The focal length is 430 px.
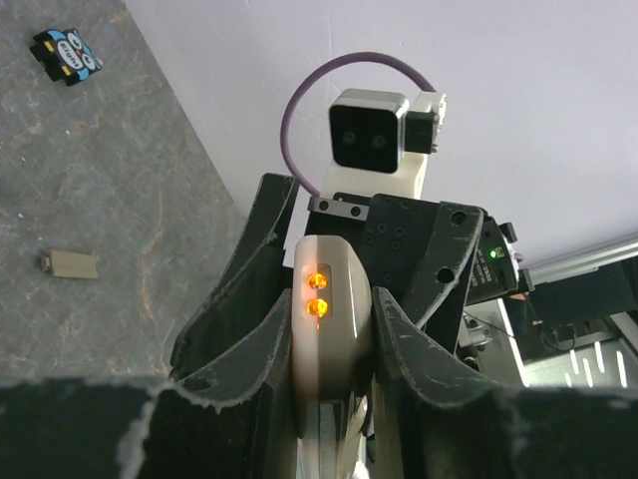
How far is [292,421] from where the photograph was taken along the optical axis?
0.102m

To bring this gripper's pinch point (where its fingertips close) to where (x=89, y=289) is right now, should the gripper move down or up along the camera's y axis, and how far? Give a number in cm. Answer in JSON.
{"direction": "down", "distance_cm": 2.9}

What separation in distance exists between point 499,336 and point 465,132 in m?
0.562

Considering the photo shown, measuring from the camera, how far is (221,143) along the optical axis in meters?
0.772

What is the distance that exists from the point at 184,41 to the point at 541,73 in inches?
22.74

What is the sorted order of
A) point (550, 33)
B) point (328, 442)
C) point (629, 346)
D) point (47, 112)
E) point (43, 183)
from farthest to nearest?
1. point (629, 346)
2. point (550, 33)
3. point (47, 112)
4. point (43, 183)
5. point (328, 442)

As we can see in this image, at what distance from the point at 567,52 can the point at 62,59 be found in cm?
69.6

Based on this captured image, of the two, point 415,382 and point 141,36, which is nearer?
point 415,382

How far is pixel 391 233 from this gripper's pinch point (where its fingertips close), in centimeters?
9.4

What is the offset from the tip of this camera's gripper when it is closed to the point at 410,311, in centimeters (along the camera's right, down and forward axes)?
(3.3, 1.2, 3.4)

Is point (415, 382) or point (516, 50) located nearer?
point (415, 382)

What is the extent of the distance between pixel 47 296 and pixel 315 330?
357mm

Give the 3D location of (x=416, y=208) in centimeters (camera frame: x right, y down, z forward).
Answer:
(5.3, -1.7, 23.3)

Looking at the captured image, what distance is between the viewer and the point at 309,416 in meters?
0.106

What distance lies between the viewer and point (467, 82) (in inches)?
27.26

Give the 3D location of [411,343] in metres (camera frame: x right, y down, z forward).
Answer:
(0.020, 0.022, 0.092)

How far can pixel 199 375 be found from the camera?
0.077 meters

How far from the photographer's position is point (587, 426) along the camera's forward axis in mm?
31

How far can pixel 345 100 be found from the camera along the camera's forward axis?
242 mm

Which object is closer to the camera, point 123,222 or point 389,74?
point 123,222

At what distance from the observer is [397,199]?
237 millimetres

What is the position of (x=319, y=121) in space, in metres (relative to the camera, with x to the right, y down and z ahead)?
(0.002, -0.204, 0.746)

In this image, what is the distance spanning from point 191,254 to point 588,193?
691 mm

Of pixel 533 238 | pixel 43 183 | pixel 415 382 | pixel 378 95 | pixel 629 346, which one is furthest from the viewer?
pixel 629 346

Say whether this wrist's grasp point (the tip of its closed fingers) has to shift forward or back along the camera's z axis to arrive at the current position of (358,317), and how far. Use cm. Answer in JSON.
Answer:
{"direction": "back", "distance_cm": 3.9}

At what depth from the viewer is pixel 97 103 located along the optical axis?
52.1 centimetres

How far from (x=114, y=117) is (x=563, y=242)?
2.587 ft
